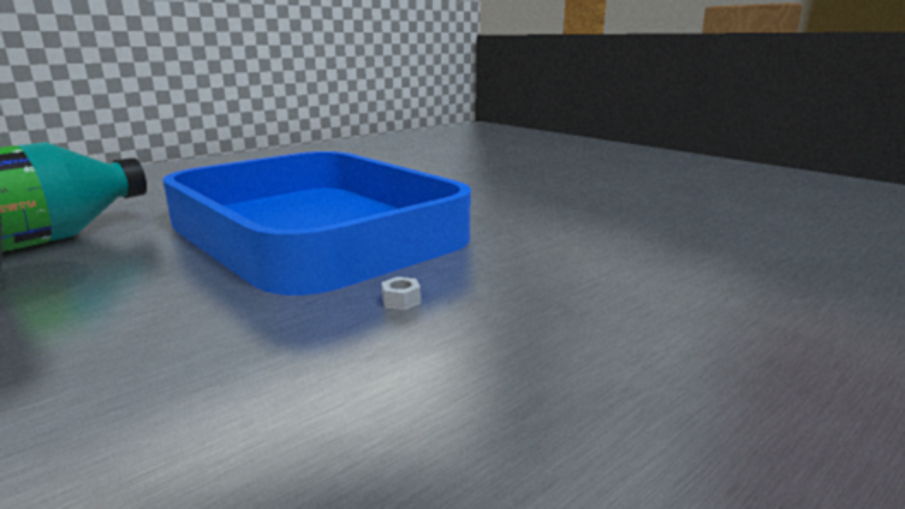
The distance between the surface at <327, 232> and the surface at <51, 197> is 207 mm.
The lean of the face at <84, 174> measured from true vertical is 24 degrees.
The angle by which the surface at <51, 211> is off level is 79 degrees.
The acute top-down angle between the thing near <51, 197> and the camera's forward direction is 40 degrees.
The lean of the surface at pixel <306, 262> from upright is 0 degrees.
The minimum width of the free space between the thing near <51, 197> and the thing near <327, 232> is 15 mm.
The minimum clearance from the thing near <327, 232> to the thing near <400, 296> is 28 mm.
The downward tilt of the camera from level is 21 degrees.
